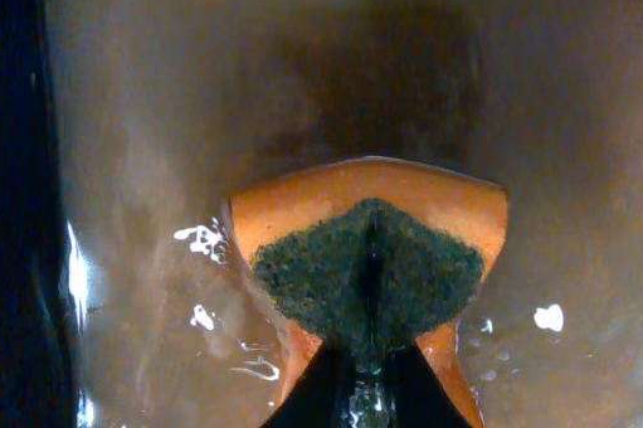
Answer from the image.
Q1. What's the distance to the sponge @ column 369, row 271 from the camera position?
(A) 75 millimeters
(B) 39 millimeters
A1. (A) 75 millimeters

Q2. In the wrist camera image, what side-to-side and up-down translation aligns the tool tip with the sponge @ column 369, row 271?
(A) right by 1 millimeter, then up by 28 millimeters
(B) right by 1 millimeter, then down by 28 millimeters
A2. (A) right by 1 millimeter, then up by 28 millimeters

